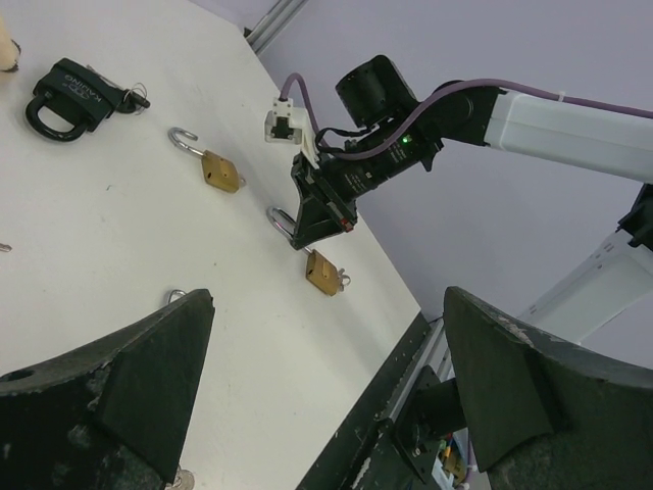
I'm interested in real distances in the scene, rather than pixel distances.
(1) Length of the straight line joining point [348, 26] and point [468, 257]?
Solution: 53.3 centimetres.
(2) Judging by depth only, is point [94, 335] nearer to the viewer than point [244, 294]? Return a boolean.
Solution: True
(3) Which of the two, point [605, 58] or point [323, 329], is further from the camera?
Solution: Point [605, 58].
